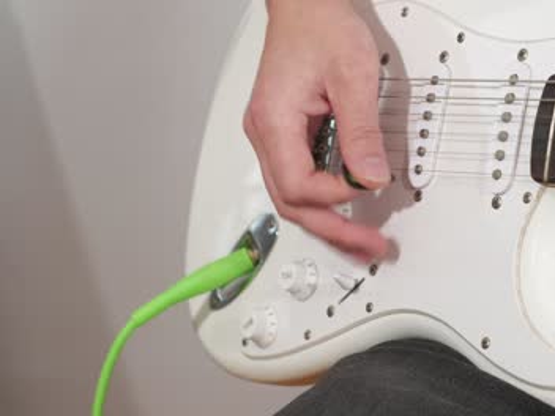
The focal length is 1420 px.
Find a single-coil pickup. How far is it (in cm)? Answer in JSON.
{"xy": [413, 123], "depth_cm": 78.1}
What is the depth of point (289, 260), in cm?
83.6
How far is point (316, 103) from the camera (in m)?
0.779
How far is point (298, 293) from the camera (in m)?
0.825
